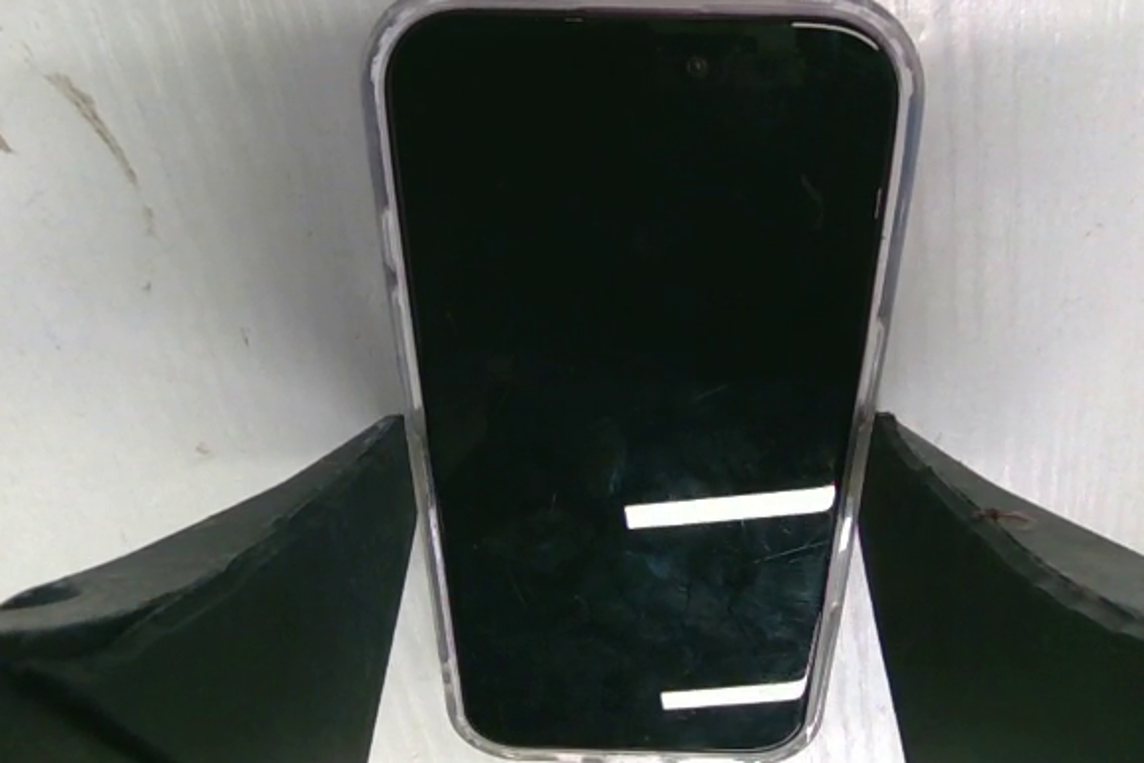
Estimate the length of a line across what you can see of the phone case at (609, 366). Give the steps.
Physical size ≈ 7.6 cm
Opposite edges: (398, 360), (876, 374)
Apparent size = √((876 − 398)² + (374 − 360)²) = 478 px
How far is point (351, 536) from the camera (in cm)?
11.0
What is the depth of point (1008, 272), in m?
0.141
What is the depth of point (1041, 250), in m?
0.140
